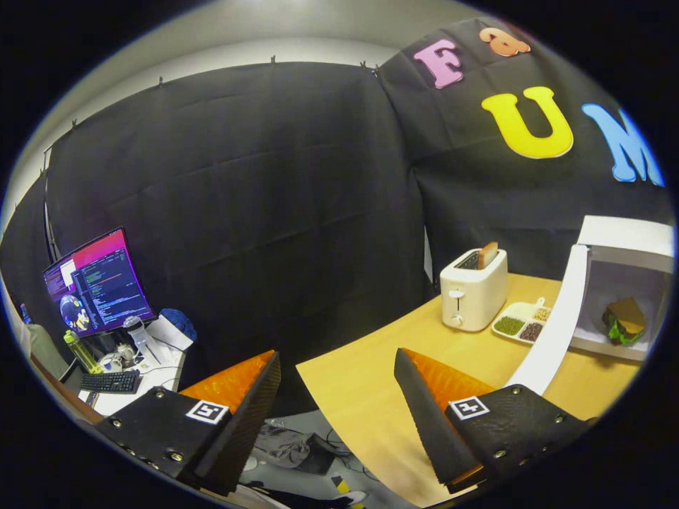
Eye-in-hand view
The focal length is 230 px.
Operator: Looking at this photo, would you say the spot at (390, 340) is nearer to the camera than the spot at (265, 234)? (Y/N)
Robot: Y
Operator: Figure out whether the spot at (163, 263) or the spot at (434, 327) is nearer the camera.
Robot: the spot at (434, 327)
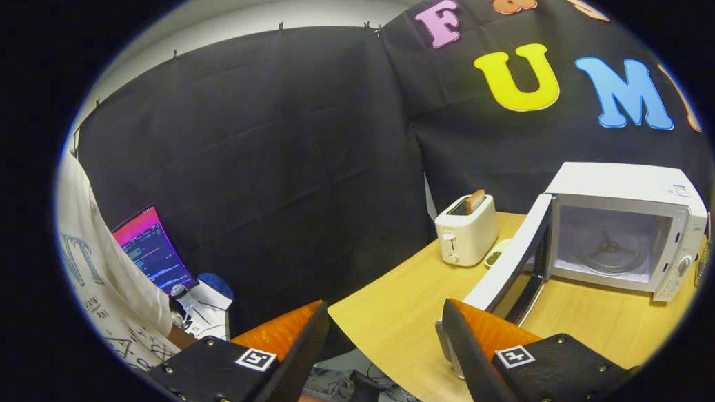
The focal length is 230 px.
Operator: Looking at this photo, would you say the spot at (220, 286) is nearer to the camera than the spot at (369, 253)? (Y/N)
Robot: Y
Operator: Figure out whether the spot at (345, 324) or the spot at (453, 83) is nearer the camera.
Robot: the spot at (345, 324)
